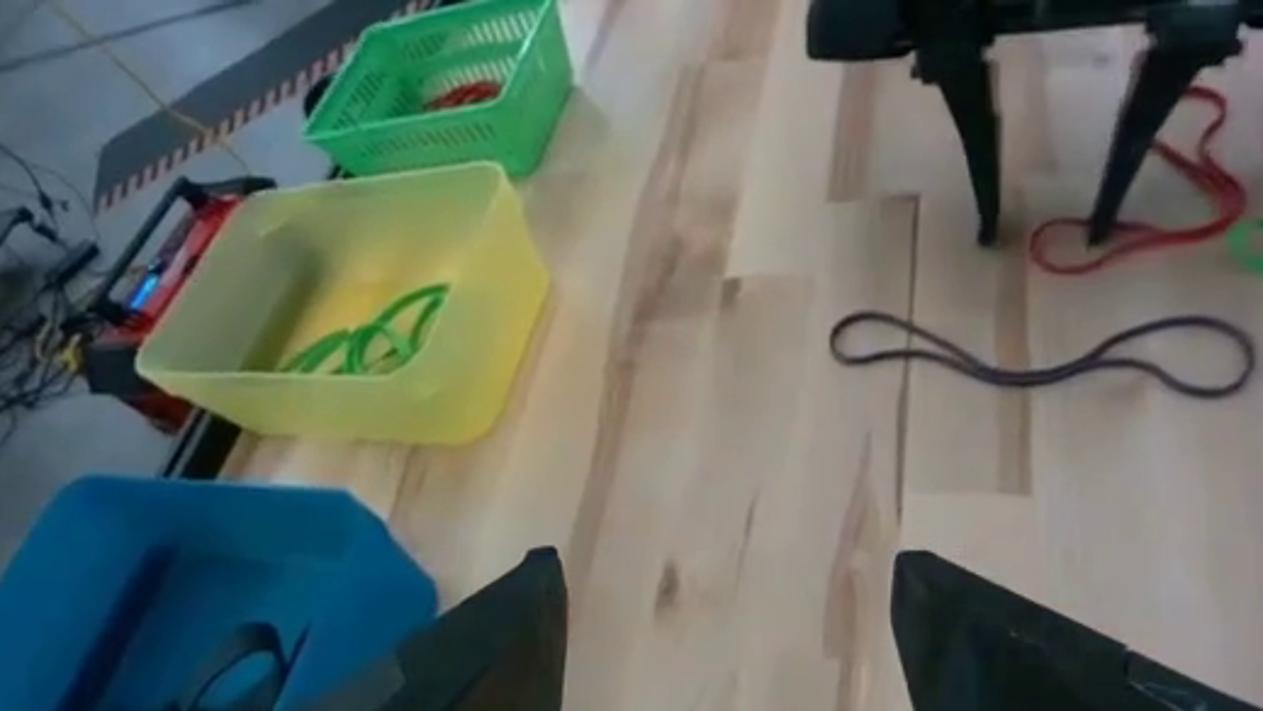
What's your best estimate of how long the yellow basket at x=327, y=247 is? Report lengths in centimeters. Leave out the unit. 19.4
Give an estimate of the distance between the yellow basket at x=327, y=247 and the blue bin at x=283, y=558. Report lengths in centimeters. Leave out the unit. 19.2
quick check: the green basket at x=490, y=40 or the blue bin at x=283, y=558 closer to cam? blue bin
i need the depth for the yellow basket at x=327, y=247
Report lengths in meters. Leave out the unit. 0.459
